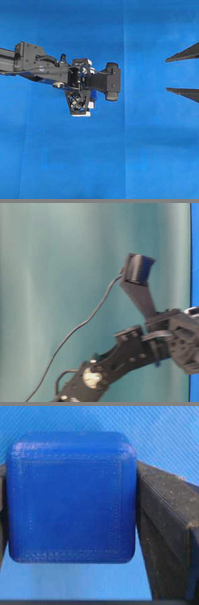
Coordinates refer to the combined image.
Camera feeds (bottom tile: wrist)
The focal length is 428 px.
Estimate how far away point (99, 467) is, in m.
0.13
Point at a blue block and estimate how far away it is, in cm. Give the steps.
Pixel: (70, 495)
Edge pixels: (7, 497), (136, 497)
Apparent size = 136 - 7 = 129 px
True size: about 4.0 cm
Distance from the camera = focal length * true size / apparent size = 428 * 4.0 / 129 = 13.3 cm
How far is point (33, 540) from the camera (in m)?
0.13
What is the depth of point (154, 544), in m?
0.13
